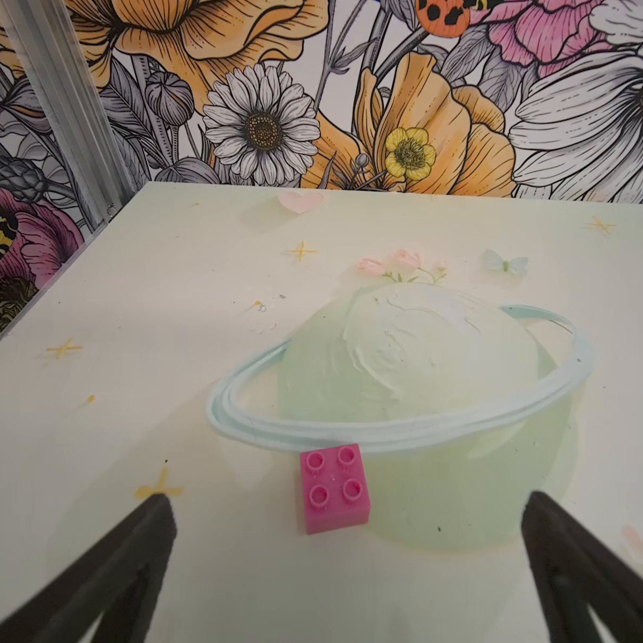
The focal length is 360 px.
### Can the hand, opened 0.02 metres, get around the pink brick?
no

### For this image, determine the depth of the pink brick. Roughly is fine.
0.17 metres

